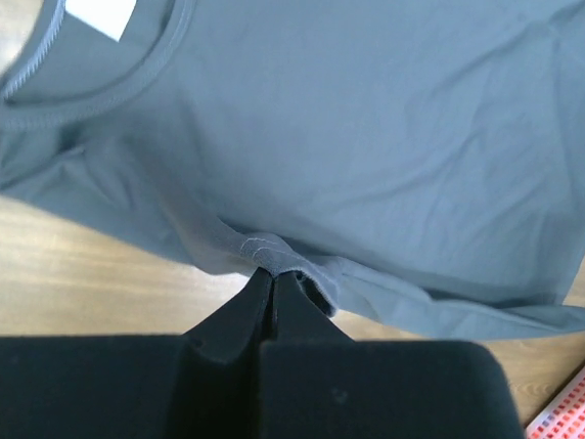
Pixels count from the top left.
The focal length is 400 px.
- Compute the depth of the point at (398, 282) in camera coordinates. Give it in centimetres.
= 35.9
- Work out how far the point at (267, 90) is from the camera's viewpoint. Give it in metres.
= 0.277
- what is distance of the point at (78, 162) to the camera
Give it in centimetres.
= 23.7
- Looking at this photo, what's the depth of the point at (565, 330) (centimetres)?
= 43.9
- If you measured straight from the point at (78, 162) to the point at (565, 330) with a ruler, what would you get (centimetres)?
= 49.9
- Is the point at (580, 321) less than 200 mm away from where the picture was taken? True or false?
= false
